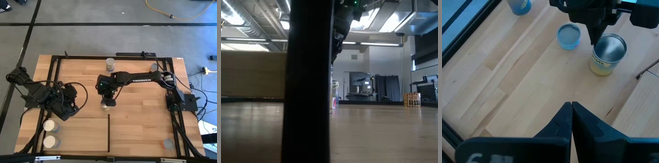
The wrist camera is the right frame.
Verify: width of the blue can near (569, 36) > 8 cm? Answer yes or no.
no
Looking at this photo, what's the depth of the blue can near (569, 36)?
around 0.402 m
